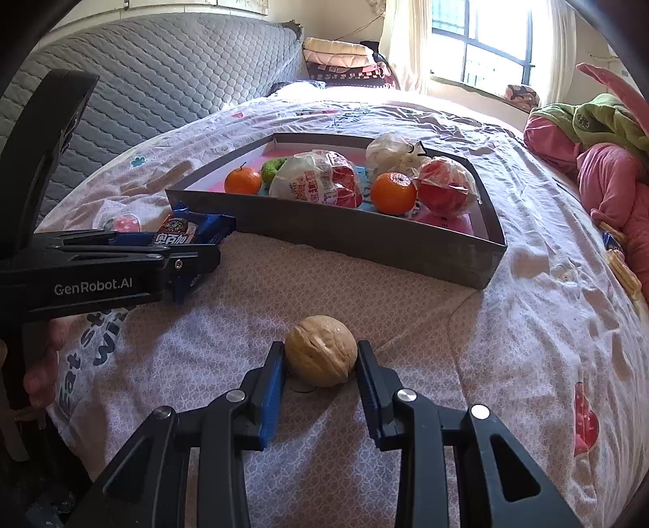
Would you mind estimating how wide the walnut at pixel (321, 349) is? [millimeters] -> roughly 31 millimeters
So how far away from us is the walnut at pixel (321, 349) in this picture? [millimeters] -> roughly 100 millimeters
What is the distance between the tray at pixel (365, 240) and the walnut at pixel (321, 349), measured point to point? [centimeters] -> roughly 8.9 centimeters
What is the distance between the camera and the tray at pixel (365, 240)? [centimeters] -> roughly 16.3 centimeters
